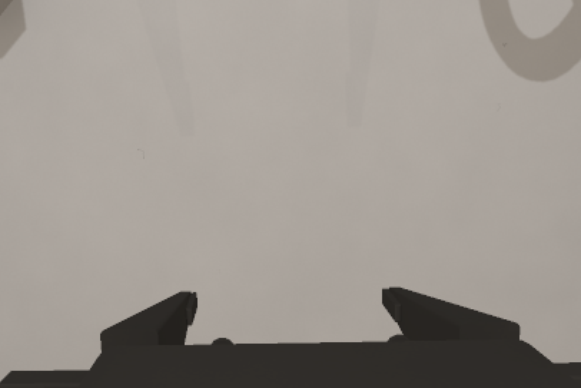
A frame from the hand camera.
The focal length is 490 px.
**please estimate depth for the surface at [538, 163]**
The camera depth at the surface at [538, 163] is 7.6 inches.

**What side-to-side motion aligns the claw with the surface at [538, 163]?**
The left-right offset of the surface at [538, 163] with respect to the end effector is 4.0 inches right.

**lateral offset of the surface at [26, 163] from the gripper fingers?**
The lateral move that lines the hand up with the surface at [26, 163] is 4.0 inches left.

**Along the approach axis only, how far from the fingertips to the surface at [26, 163]?**
Measured along the approach axis, the fingertips are short of the surface at [26, 163] by 1.8 inches.

